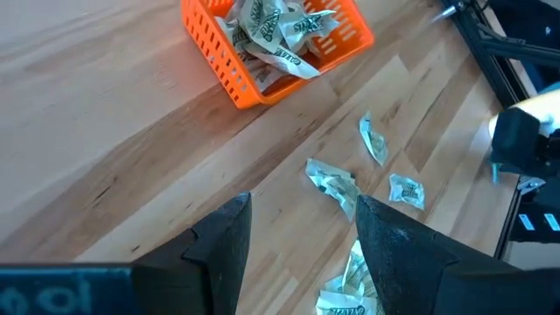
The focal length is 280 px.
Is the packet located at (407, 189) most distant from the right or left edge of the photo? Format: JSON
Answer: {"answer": "left"}
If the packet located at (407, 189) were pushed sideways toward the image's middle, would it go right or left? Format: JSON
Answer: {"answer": "left"}
